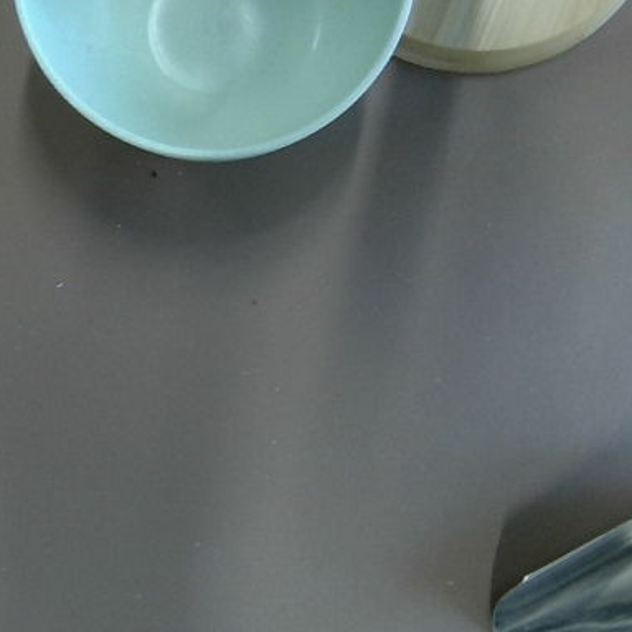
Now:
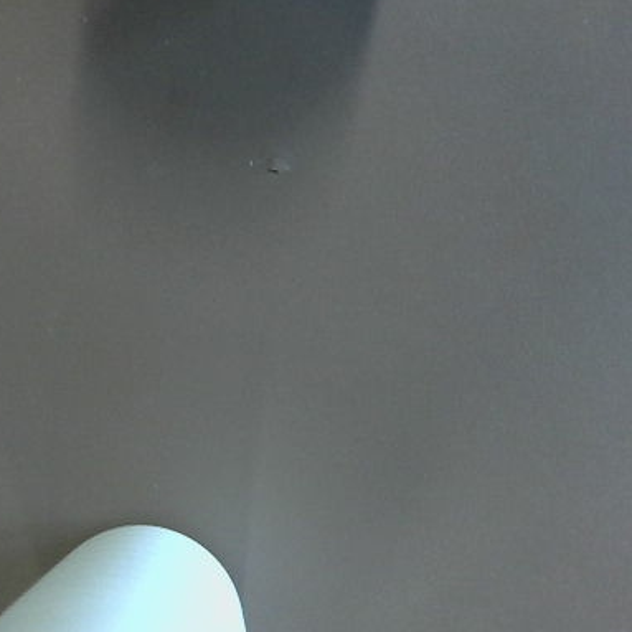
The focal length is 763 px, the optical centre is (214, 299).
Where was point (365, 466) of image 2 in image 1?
out of view
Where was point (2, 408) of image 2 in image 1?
out of view
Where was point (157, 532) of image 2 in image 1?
out of view
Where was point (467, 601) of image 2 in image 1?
out of view
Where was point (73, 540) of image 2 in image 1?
out of view
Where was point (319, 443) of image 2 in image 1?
out of view
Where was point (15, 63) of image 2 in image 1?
out of view
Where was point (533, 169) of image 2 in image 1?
out of view
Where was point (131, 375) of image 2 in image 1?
out of view
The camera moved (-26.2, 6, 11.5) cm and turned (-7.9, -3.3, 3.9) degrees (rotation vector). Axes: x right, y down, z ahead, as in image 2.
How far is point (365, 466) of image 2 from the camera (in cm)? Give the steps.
Same point in image 1: out of view, so can't triangulate
Depth by eye ≈ 21.7 cm
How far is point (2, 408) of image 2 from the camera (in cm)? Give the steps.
Same point in image 1: out of view, so can't triangulate
Depth by eye ≈ 22.4 cm
